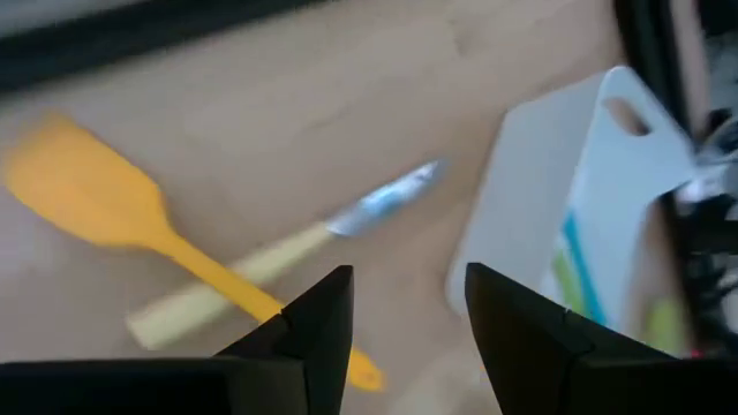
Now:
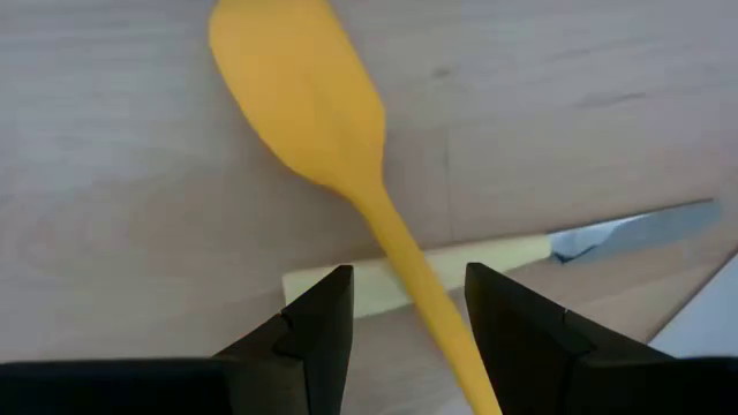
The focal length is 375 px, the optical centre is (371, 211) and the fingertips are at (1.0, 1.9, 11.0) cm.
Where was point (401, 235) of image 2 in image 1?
[201, 259]
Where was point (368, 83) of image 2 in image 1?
[134, 166]
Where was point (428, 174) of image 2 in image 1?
[215, 209]
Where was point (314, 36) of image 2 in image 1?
[80, 152]
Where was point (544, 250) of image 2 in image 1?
[327, 234]
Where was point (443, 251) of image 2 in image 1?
[244, 257]
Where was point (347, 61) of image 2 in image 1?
[112, 158]
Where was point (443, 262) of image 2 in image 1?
[245, 264]
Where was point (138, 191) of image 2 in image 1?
out of view
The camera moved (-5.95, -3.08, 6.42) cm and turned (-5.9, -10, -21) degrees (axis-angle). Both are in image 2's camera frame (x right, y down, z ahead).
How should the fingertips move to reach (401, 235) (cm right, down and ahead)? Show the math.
In image 1: (201, 259)
Lens distortion: small
Corrected for the turn = (201, 259) rotated by (5.9, 10, 21) degrees = (275, 171)
Parallax in x = 275 - 401 = -126 px
Pixels from centre = 275 - 371 = -96 px
Depth = (focal length * move right - pixels from centre * move ahead) / parallax = (375 * (-5.95) - (-96) * 6.42) / (-126) = (-2231.25 - (-616.32)) / (-126) = -1614.93 / (-126) = 12.8 cm
Right of the camera = (x - centre x) * depth / focal length = (401 - 371) * 12.8 / 375 = 1.0 cm
Down from the camera = (y - centre y) * depth / focal length = (235 - 211) * 12.8 / 375 = 0.8 cm
Offset = (right, down, depth) - fingertips = (1.0, 0.8, 12.8) - (1.0, 1.9, 11.0) = (0.0, -1.1, 1.8) cm
Between the fingers? no
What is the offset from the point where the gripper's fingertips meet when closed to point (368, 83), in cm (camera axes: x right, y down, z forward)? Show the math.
In image 1: (134, 166)
Lens distortion: small
Corrected for the turn = (134, 166) rotated by (5.9, 10, 21) degrees = (247, 66)
Parallax in x = 247 - 368 = -121 px
Pixels from centre = 247 - 371 = -124 px
Depth = (focal length * move right - pixels from centre * move ahead) / parallax = (375 * (-5.95) - (-124) * 6.42) / (-121) = (-2231.25 - (-796.08)) / (-121) = -1435.17 / (-121) = 11.9 cm
Right of the camera = (x - centre x) * depth / focal length = (368 - 371) * 11.9 / 375 = -0.1 cm
Down from the camera = (y - centre y) * depth / focal length = (83 - 211) * 11.9 / 375 = -4.1 cm
Offset = (right, down, depth) - fingertips = (-0.1, -4.1, 11.9) - (1.0, 1.9, 11.0) = (-1.1, -6.0, 0.9) cm
Between the fingers? no
